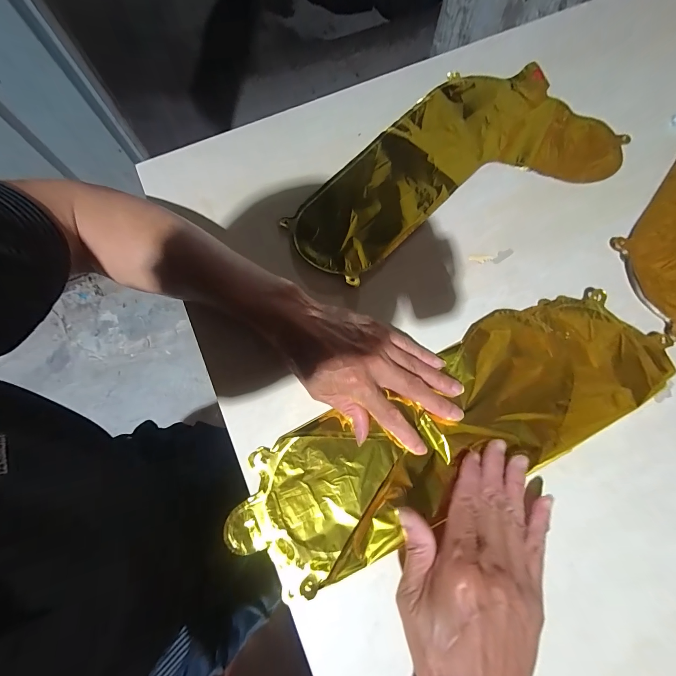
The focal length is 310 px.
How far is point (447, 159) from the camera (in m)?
0.37
